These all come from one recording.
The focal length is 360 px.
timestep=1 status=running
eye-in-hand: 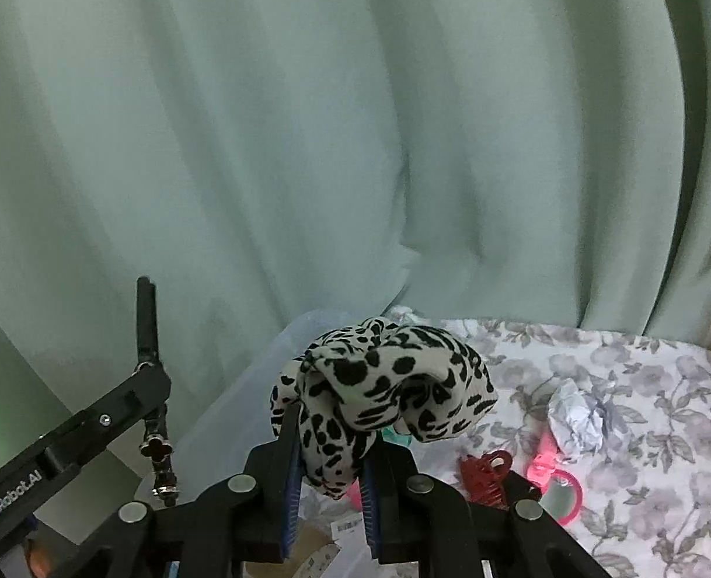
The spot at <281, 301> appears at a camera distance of 528 mm.
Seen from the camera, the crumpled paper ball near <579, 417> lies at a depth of 299 mm.
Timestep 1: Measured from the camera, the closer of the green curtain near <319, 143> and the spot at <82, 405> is the spot at <82, 405>.
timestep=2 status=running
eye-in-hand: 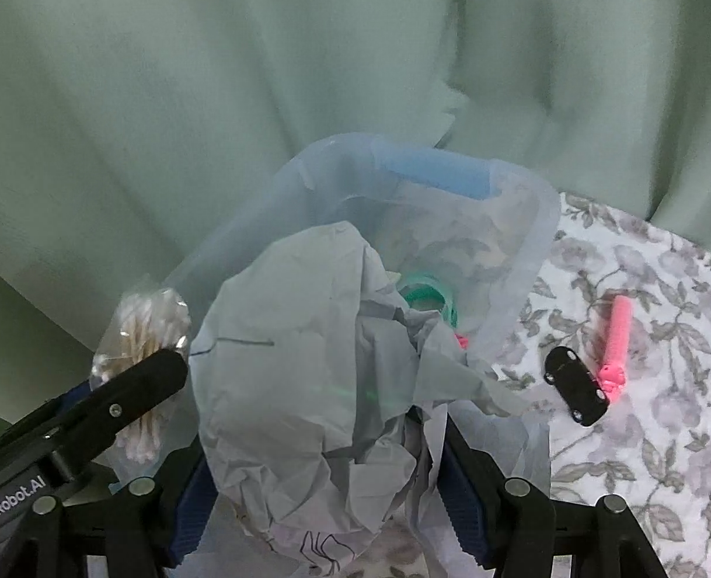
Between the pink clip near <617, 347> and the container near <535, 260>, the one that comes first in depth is the container.
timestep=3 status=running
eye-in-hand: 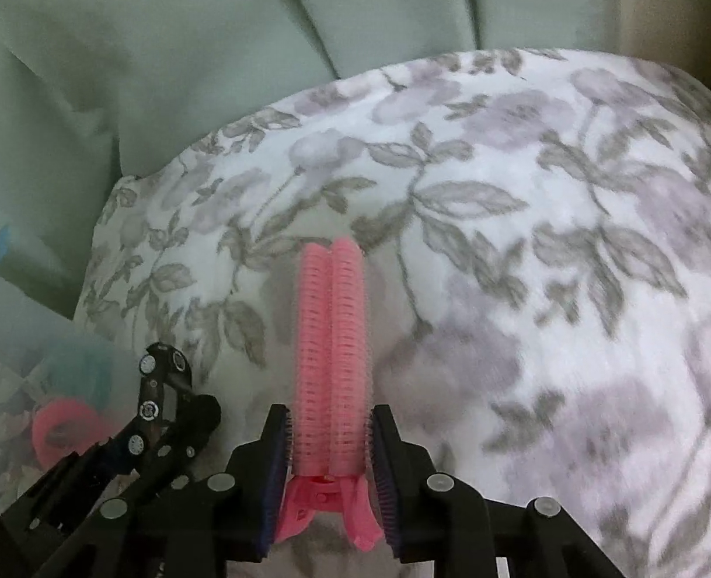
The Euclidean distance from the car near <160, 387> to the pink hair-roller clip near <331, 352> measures 101 mm.
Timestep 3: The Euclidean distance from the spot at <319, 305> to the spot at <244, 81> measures 237 mm.
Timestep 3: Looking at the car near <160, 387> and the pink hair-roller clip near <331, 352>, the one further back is the car.
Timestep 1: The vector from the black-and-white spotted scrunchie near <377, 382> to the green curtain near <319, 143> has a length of 389 mm.
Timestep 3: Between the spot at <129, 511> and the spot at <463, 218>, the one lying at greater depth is the spot at <463, 218>.
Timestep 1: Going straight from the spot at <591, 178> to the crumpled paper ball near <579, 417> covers 274 mm.
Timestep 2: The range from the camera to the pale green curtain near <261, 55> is 309 mm.
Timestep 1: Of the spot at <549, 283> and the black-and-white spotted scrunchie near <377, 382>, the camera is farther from the spot at <549, 283>.
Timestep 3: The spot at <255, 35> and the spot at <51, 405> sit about 296 mm from each other.
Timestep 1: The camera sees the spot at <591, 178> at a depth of 352 mm.
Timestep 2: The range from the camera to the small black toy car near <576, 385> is 251 mm.
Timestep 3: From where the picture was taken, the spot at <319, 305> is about 128 mm away.
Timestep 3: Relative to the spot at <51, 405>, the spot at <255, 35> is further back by 70 mm.
